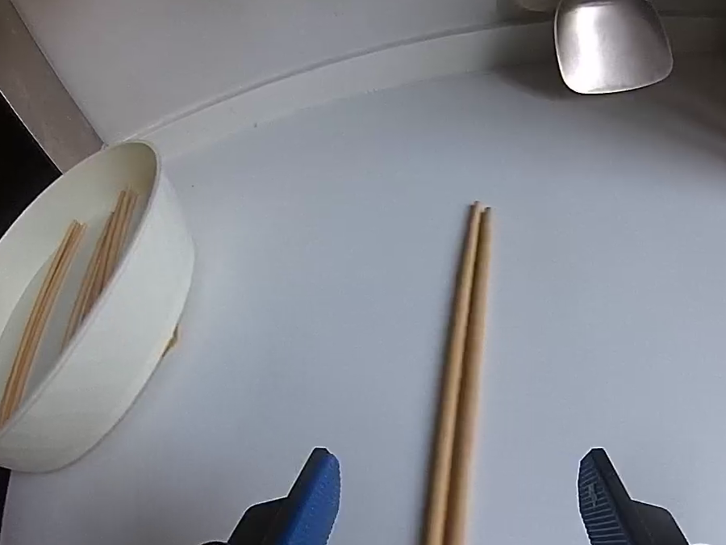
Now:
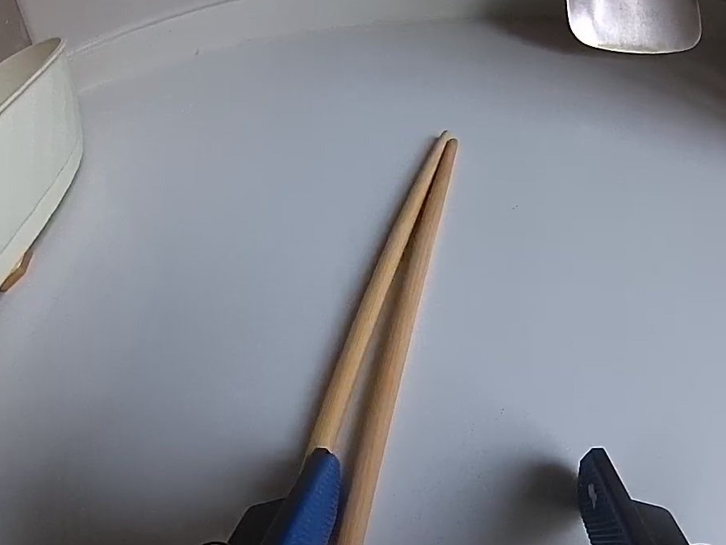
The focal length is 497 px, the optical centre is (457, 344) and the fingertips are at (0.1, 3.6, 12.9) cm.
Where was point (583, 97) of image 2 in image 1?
[583, 138]
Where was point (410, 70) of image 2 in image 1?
[443, 137]
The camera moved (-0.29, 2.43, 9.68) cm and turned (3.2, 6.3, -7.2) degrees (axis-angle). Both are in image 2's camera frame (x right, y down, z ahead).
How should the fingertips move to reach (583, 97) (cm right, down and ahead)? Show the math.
Same point in image 1: (583, 138)
Lens distortion: too large to triangulate
Depth by eye ~ 24.1 cm
Right of the camera ~ 6.9 cm
Down from the camera ~ -13.5 cm
Offset = (right, down, depth) - fingertips = (6.9, -13.5, 24.1) - (0.1, 3.6, 12.9) = (6.8, -17.1, 11.2) cm
Would closing now pinch that exact spot? no
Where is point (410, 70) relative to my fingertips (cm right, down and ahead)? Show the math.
Same point in image 1: (443, 137)
Lens distortion: too large to triangulate
Depth by eye ~ 26.2 cm
Right of the camera ~ -2.8 cm
Down from the camera ~ -16.3 cm
Offset = (right, down, depth) - fingertips = (-2.8, -16.3, 26.2) - (0.1, 3.6, 12.9) = (-2.9, -19.9, 13.3) cm
Would closing now pinch that exact spot? no
